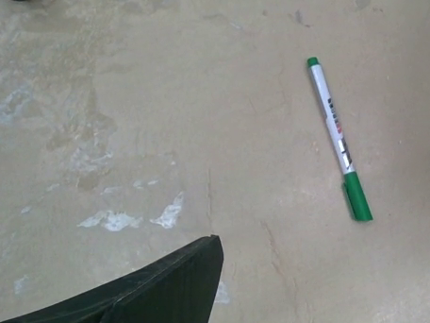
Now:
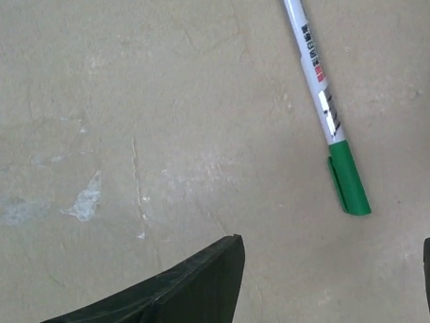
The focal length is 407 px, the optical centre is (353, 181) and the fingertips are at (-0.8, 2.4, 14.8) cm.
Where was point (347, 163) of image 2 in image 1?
[356, 186]
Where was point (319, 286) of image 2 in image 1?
[336, 275]
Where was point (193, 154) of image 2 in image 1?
[251, 180]
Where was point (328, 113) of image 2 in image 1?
[344, 154]
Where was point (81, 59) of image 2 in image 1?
[177, 115]
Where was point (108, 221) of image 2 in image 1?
[185, 228]
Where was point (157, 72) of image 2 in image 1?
[229, 125]
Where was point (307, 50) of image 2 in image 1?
[331, 113]
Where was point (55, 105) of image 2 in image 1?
[155, 145]
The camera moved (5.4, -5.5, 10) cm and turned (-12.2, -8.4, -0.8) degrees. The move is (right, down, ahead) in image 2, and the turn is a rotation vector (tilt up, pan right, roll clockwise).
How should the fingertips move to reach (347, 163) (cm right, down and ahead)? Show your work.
Same point in image 1: (356, 186)
Lens distortion: small
Without the rotation = (356, 186) rotated by (12.2, 8.4, 0.8) degrees = (418, 98)
Disparity in x = 418 - 347 = 71 px
Pixels from centre = 418 - 353 = 65 px
Depth = (focal length · move right - pixels from centre · move ahead) / disparity = (407 · 5.4 - 65 · 10) / 71 = (2197.8 - 650) / 71 = 1547.8 / 71 = 21.8 cm
Right of the camera = (x - centre x) · depth / focal length = (347 - 353) · 21.8 / 407 = -0.3 cm
Down from the camera = (y - centre y) · depth / focal length = (163 - 181) · 21.8 / 407 = -1.0 cm
Offset = (right, down, depth) - fingertips = (-0.3, -1.0, 21.8) - (-0.8, 2.4, 14.8) = (0.5, -3.4, 7.0) cm
Between the fingers? no
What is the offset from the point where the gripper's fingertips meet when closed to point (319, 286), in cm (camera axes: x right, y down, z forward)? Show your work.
Same point in image 1: (336, 275)
Lens distortion: small
Without the rotation = (336, 275) rotated by (12.2, 8.4, 0.8) degrees = (395, 187)
Disparity in y = 187 - 286 = -99 px
Pixels from centre = 187 - 181 = 6 px
Depth = (focal length · move down - pixels from centre · move ahead) / disparity = (407 · (-5.5) - 6 · 10) / (-99) = (-2238.5 - 60) / (-99) = -2298.5 / (-99) = 23.2 cm
Right of the camera = (x - centre x) · depth / focal length = (319 - 353) · 23.2 / 407 = -1.9 cm
Down from the camera = (y - centre y) · depth / focal length = (286 - 181) · 23.2 / 407 = 6.0 cm
Offset = (right, down, depth) - fingertips = (-1.9, 6.0, 23.2) - (-0.8, 2.4, 14.8) = (-1.1, 3.6, 8.4) cm
Between the fingers? no
